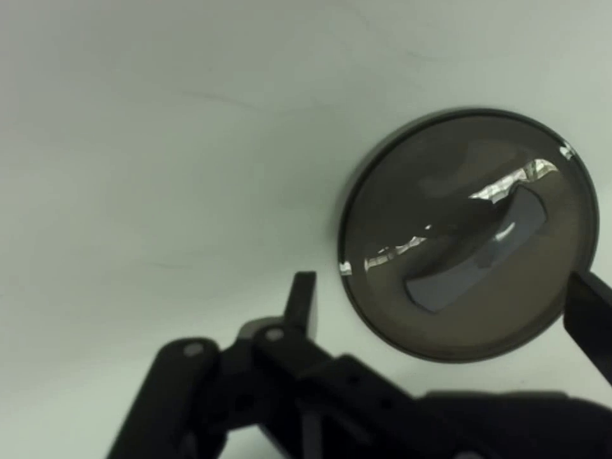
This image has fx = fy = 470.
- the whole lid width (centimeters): 11.7
